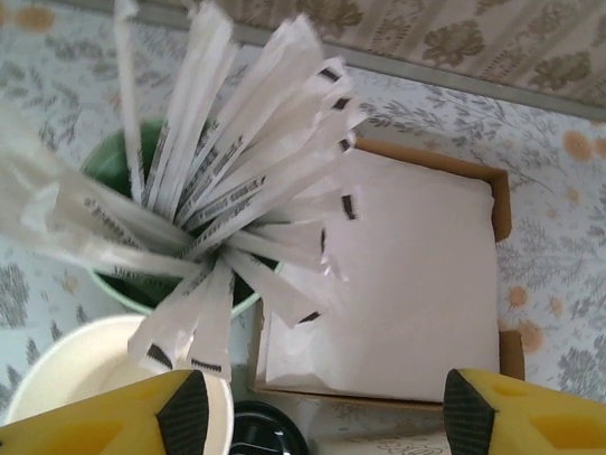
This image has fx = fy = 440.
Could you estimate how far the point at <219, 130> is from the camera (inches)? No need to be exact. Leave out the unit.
8
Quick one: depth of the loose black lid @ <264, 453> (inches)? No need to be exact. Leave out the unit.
12
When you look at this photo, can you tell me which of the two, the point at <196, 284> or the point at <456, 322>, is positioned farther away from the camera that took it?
point at <456, 322>
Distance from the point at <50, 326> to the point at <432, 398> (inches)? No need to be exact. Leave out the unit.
11
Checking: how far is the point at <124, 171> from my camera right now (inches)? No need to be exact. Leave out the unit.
9
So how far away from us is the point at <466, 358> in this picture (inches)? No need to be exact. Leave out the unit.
14
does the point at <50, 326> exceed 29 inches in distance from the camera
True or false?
false
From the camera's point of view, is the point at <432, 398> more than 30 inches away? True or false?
false
